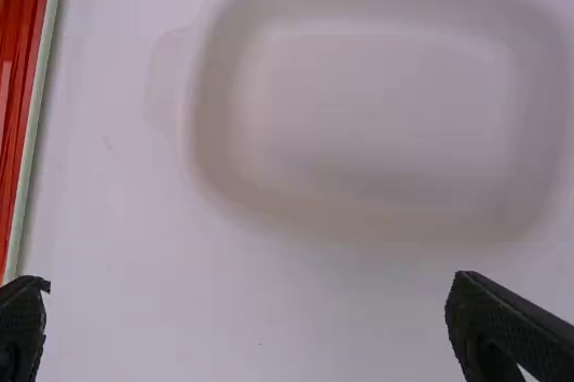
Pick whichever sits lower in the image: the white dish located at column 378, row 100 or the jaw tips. the jaw tips
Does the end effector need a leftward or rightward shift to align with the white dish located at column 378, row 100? right
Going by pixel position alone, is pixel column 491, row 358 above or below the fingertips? below
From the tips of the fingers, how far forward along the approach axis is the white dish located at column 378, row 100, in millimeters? 161 mm
